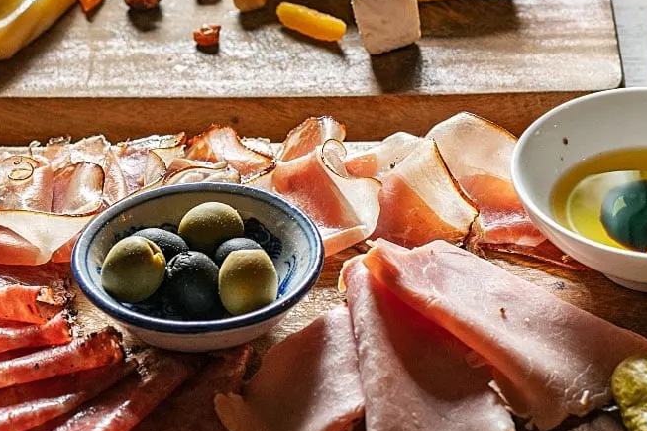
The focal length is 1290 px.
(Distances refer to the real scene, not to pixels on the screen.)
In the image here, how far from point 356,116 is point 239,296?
0.69 m

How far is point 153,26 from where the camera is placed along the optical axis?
2356 millimetres

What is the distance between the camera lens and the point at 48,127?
7.26ft

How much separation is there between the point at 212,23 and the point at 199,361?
0.90 m

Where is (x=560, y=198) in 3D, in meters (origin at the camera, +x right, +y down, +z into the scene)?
(0.34, -0.02, 1.82)

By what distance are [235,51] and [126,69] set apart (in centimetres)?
19

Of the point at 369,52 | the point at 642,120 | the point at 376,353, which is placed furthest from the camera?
the point at 369,52

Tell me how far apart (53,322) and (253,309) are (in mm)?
276

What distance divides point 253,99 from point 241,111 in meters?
0.03

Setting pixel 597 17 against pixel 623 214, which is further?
pixel 597 17

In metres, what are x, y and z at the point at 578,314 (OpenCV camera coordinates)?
(0.33, 0.13, 1.65)

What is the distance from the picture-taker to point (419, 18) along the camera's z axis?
7.55 ft

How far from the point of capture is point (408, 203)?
1.85 meters

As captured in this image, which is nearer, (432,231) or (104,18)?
(432,231)

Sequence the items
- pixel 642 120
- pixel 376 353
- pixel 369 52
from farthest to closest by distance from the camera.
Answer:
pixel 369 52 > pixel 642 120 > pixel 376 353

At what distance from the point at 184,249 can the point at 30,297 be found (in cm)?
22

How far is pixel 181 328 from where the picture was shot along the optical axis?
1.54m

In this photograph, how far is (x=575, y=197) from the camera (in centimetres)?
183

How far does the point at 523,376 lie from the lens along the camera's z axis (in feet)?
5.14

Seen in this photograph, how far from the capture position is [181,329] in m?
1.54

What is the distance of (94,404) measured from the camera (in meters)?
1.58

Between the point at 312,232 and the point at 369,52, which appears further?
the point at 369,52

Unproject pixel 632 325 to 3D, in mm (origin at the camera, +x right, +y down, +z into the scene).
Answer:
(412, 147, 1715)
